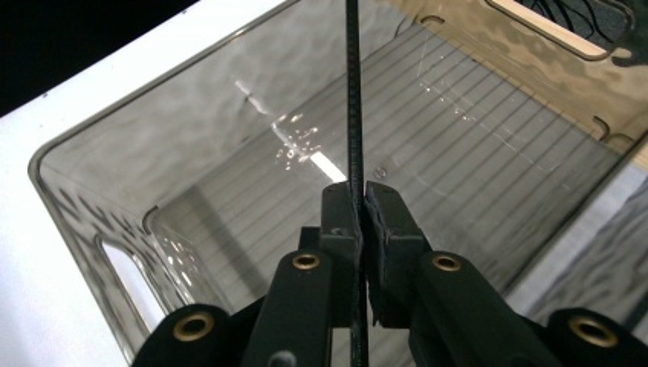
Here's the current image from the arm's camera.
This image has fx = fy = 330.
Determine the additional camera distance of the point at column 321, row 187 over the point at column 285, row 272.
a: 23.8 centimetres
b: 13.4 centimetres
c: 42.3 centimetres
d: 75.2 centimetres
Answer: b
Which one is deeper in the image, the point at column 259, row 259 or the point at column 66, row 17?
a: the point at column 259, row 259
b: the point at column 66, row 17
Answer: b
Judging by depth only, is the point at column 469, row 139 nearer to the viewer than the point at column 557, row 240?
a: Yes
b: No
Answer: b
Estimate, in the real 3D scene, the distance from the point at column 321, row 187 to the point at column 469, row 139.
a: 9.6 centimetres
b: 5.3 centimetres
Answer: a
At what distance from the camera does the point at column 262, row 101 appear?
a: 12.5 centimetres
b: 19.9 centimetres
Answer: b
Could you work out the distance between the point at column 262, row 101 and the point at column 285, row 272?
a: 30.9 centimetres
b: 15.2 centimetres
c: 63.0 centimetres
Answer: b
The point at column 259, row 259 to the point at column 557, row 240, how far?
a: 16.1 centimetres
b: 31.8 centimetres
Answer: a
